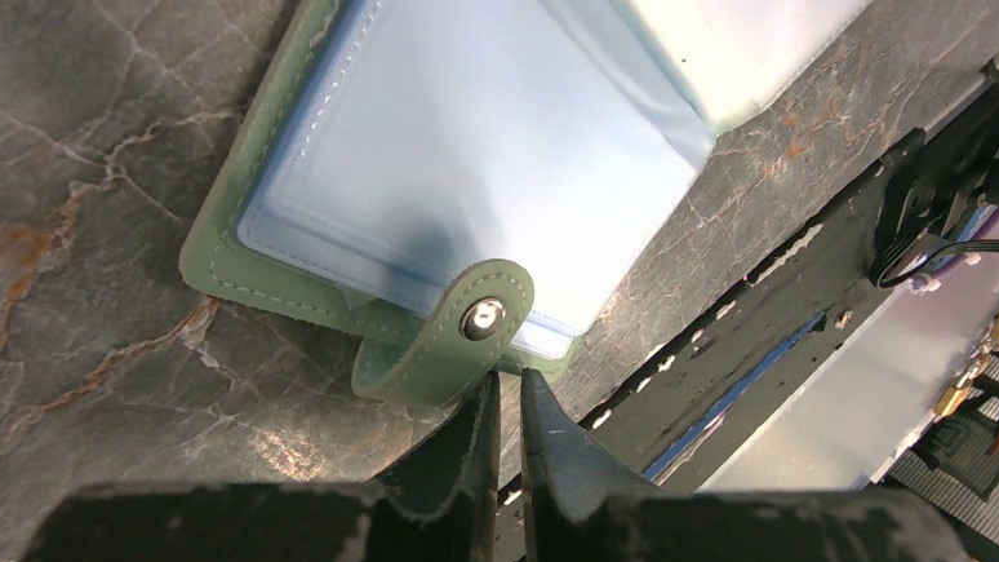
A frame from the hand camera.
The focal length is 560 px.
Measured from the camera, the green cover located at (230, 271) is 4 inches away.
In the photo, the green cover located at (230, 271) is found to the left of the gripper.
